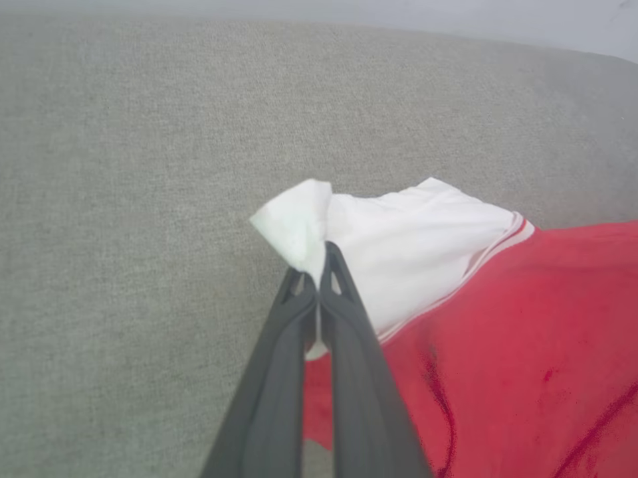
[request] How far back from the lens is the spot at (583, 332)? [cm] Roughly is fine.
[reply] About 23 centimetres.
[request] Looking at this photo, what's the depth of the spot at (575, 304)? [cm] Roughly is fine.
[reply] About 23 centimetres.
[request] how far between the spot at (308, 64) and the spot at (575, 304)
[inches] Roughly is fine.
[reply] About 12 inches.
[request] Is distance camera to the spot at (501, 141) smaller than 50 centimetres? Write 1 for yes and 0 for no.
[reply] 1
